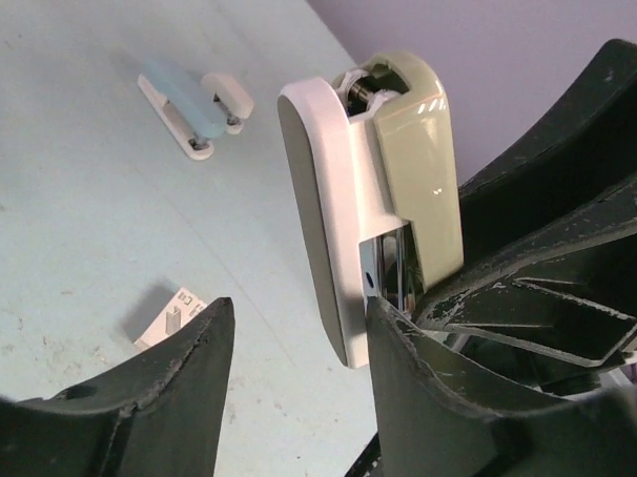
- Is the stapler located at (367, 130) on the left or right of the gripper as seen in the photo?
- right
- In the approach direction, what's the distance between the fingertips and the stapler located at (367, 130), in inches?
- 0.5 inches
